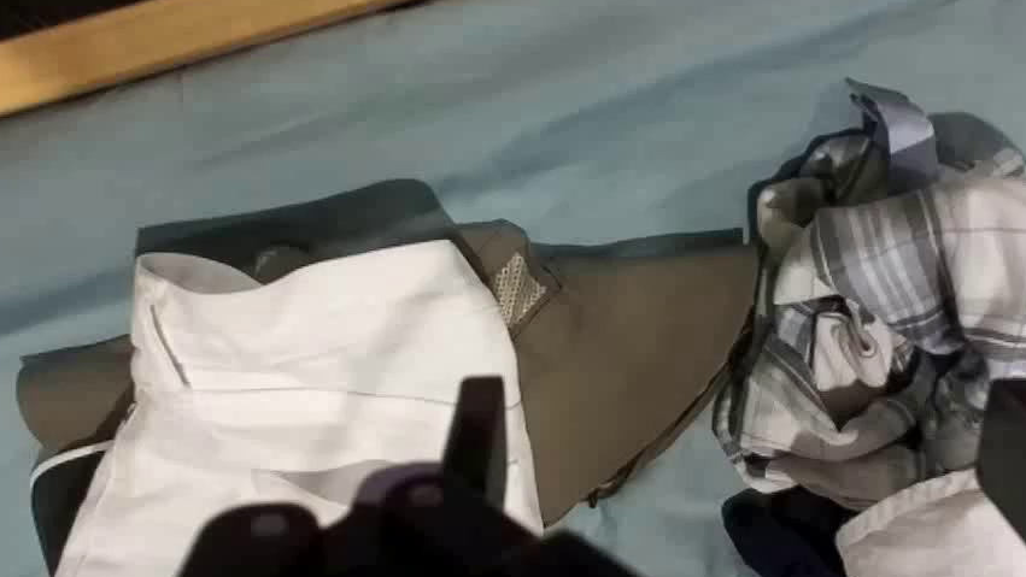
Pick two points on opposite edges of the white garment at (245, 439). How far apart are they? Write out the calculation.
Physical size ≈ 21.3 cm
Opposite edges: (75, 524), (499, 315)
Apparent size = √((499 - 75)² + (524 - 315)²) = 473 px
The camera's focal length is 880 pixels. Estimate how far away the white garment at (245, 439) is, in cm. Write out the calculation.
Depth = focal length · physical size / apparent size = 880 · 21.3 / 473 = 39.6 cm
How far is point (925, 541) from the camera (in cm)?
41.9
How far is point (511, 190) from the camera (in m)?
0.46
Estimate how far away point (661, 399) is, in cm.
51.0
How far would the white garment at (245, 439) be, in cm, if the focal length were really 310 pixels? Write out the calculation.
Depth = focal length · physical size / apparent size = 310 · 21.3 / 473 = 14.0 cm
